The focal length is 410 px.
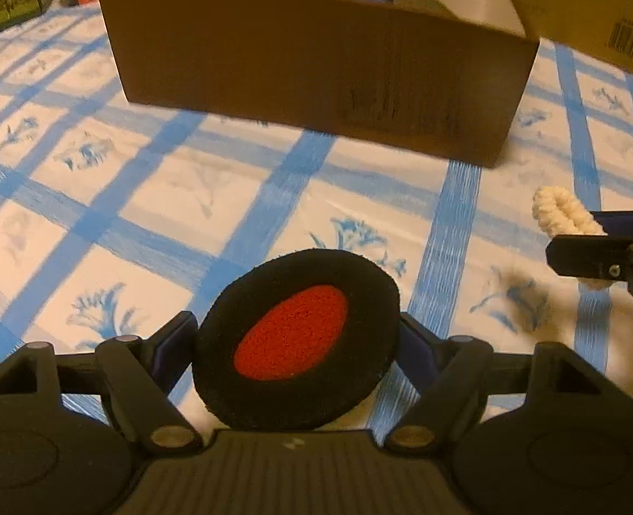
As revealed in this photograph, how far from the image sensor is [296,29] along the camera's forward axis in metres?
0.25

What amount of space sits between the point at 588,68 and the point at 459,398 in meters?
0.55

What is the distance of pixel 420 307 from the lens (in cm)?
23.6

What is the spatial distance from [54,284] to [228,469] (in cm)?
23.9

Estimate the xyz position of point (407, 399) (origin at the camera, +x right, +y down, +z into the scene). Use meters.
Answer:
(0.048, 0.075, 0.204)

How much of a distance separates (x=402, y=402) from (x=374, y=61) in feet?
0.70

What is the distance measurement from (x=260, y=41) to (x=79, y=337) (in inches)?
9.22

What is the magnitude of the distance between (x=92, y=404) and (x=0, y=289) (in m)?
0.12

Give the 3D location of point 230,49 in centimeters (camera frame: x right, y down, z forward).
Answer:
(-6.3, -15.4, 27.5)

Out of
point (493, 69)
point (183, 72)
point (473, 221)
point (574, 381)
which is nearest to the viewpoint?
point (574, 381)

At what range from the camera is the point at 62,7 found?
0.53m

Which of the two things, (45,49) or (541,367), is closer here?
(541,367)

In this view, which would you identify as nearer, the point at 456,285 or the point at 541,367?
the point at 541,367

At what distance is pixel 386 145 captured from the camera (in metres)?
0.31

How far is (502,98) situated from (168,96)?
0.28 m

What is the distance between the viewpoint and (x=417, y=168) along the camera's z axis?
0.30 m

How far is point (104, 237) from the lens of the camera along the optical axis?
257 millimetres

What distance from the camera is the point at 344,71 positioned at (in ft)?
0.88

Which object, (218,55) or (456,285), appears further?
(218,55)

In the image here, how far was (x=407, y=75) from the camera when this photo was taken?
257 millimetres

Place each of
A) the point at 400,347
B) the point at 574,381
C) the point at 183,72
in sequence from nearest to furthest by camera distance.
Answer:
1. the point at 574,381
2. the point at 400,347
3. the point at 183,72

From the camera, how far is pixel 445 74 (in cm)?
24.9

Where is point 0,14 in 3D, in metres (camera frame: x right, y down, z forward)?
(-0.572, -0.427, 0.479)
